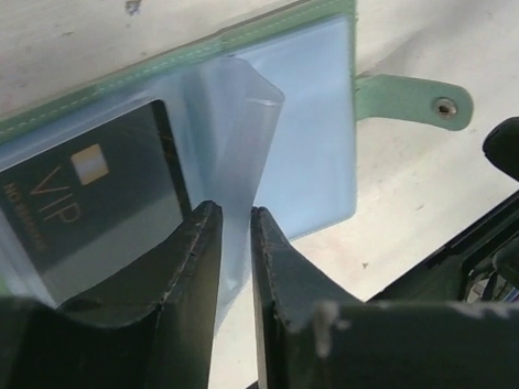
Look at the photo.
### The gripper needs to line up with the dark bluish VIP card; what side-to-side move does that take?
3.9 cm to the left

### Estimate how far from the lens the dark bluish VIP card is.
14.3 cm

